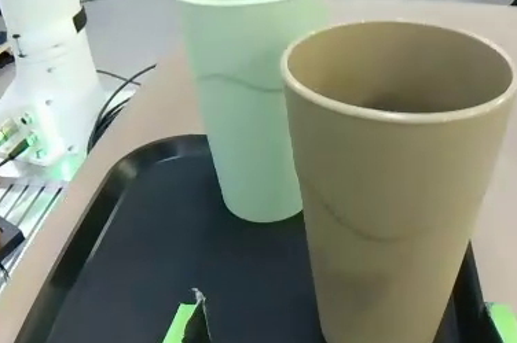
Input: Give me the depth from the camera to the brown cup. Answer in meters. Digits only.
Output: 0.155
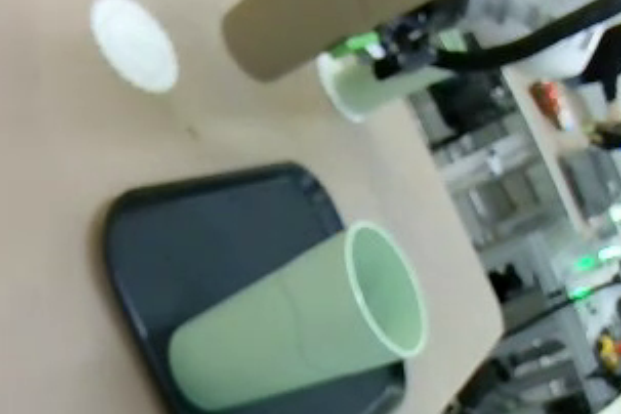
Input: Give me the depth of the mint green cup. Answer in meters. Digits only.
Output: 0.413
